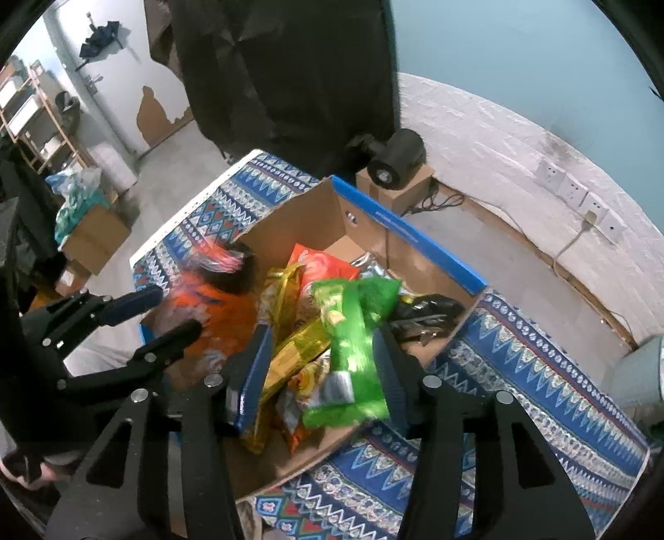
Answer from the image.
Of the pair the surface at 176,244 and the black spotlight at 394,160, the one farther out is the black spotlight at 394,160.
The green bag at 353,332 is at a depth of 15.7 centimetres.
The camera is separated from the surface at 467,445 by 20.8 centimetres.
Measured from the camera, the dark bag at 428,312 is 20.0 centimetres away.
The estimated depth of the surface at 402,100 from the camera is 70.0 centimetres.
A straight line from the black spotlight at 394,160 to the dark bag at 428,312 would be 64.1 centimetres long.
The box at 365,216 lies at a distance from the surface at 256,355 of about 23.9 centimetres.
